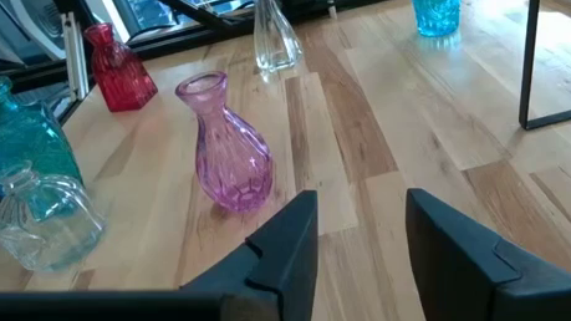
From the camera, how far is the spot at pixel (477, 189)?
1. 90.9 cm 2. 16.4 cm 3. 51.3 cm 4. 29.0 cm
4. 29.0 cm
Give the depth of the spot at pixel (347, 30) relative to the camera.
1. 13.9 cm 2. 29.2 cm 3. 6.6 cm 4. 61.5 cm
4. 61.5 cm
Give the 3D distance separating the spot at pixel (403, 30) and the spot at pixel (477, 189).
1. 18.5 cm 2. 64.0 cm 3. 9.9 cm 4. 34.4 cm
4. 34.4 cm
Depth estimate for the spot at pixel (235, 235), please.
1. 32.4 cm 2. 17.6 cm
1. 32.4 cm
